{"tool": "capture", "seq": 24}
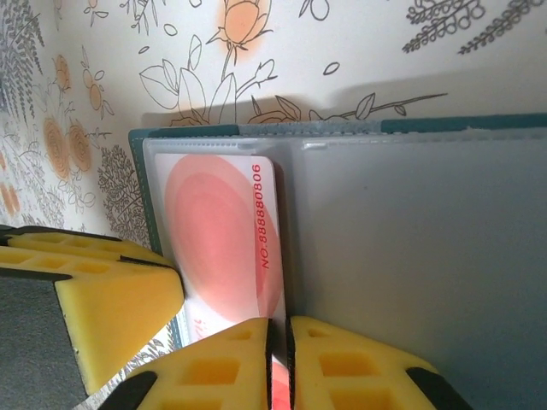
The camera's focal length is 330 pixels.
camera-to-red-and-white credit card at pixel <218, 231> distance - 0.109 metres
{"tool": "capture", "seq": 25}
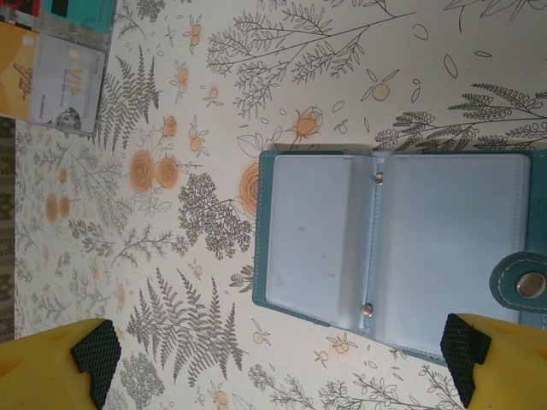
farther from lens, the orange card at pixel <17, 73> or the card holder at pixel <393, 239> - the orange card
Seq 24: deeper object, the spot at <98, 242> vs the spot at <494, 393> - the spot at <98, 242>
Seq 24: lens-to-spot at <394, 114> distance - 0.069 metres
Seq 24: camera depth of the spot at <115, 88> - 0.144 metres
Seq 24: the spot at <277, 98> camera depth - 0.088 metres
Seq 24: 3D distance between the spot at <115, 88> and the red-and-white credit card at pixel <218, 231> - 0.086 metres
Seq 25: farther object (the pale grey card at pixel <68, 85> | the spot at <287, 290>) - the pale grey card at pixel <68, 85>
